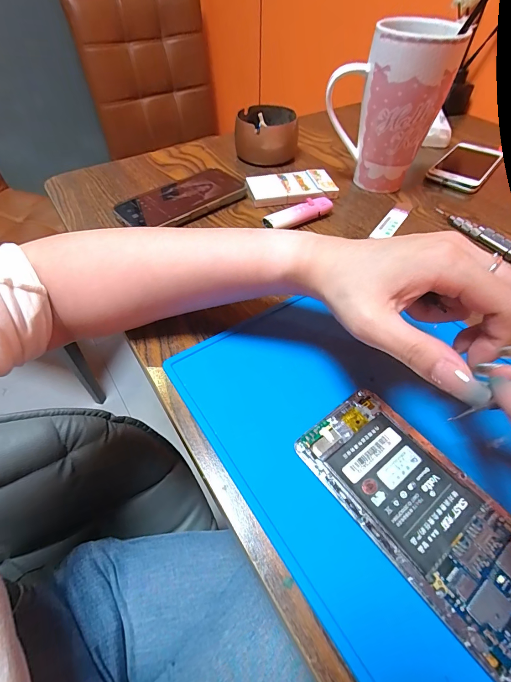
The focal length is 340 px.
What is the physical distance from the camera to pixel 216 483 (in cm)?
20.7

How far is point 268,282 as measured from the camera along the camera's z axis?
22.4cm

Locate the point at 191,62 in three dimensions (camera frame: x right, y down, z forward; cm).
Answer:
(-22.1, -96.6, 116.9)

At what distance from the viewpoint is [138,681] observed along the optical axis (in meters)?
0.314

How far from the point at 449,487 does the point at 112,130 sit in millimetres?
1493

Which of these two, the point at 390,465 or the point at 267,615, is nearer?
the point at 390,465

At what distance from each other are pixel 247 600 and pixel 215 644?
0.134 ft

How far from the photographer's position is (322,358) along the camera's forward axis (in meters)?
0.262

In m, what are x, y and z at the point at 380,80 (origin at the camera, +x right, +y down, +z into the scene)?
(0.127, -0.264, 0.341)

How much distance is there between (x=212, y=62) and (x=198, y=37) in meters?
0.080

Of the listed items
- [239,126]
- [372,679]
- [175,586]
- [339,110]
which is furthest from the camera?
[339,110]

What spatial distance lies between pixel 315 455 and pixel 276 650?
173mm

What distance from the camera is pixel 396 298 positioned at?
0.177m

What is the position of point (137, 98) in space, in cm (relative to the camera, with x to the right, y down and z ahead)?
(-39.6, -81.3, 113.1)

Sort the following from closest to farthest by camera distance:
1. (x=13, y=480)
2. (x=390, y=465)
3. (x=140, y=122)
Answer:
(x=390, y=465)
(x=13, y=480)
(x=140, y=122)

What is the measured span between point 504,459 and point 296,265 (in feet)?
0.598

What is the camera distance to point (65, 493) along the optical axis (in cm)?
44.0

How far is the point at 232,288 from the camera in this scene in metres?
0.235

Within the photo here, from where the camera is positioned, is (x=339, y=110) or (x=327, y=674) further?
(x=339, y=110)

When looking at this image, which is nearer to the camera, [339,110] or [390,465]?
[390,465]

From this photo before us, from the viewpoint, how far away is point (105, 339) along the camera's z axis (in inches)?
48.38

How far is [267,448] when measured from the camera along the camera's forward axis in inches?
8.51

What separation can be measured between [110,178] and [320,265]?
377mm
